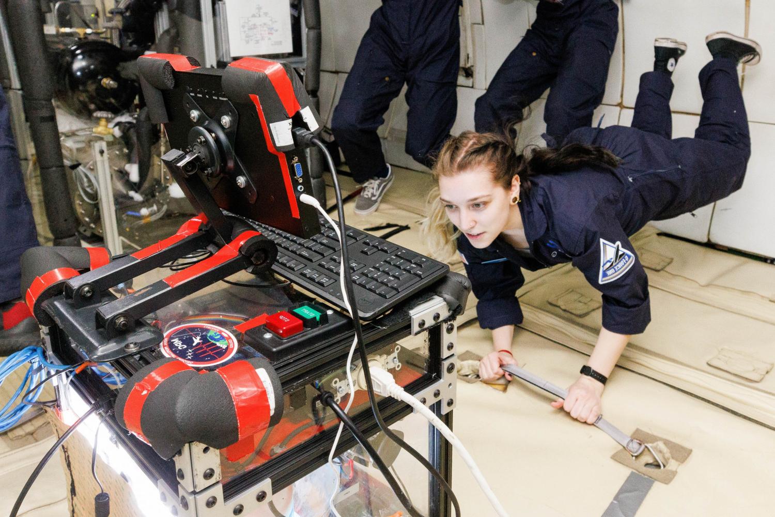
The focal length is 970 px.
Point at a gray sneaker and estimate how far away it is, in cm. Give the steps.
Location: (373, 194)
Edge pixels: (357, 213), (390, 170)
Apparent span = √((390 − 357)² + (213 − 170)²) = 54 px
Actual span ≈ 21.1 cm
Distance from the camera = focal length × actual span / apparent span = 970 × 21.1 / 54 = 379.0 cm
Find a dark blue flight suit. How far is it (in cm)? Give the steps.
Location: (620, 200)
Edge pixels: (480, 321), (741, 95)
Apparent span = √((741 − 480)² + (321 − 95)²) = 345 px
Actual span ≈ 89.9 cm
Distance from the camera = focal length × actual span / apparent span = 970 × 89.9 / 345 = 252.8 cm
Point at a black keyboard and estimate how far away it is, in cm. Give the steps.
Location: (367, 267)
Edge pixels: (261, 232), (446, 273)
Apparent span = √((446 − 261)² + (273 − 232)²) = 189 px
Actual span ≈ 33.2 cm
Distance from the camera = focal length × actual span / apparent span = 970 × 33.2 / 189 = 170.4 cm
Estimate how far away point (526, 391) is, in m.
2.39
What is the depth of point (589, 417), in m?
2.25
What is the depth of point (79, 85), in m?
3.12
